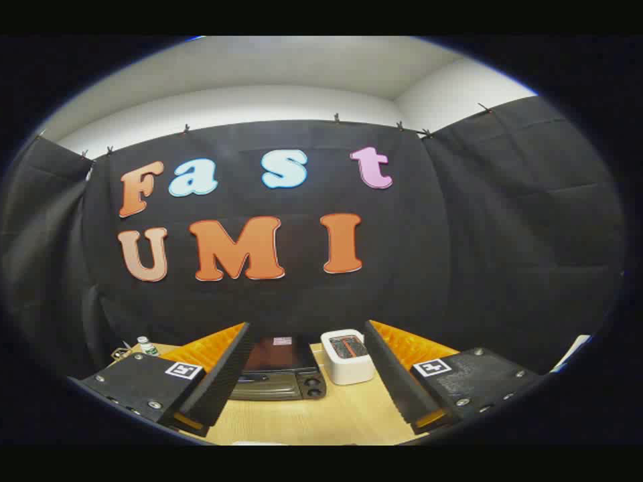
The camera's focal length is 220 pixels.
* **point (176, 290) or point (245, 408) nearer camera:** Point (245, 408).
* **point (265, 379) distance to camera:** 421 millimeters.
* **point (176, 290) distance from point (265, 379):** 661 millimeters.
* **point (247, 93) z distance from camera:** 1092 millimeters.
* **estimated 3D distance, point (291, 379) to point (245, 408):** 176 millimeters.
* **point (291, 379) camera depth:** 432 millimeters.
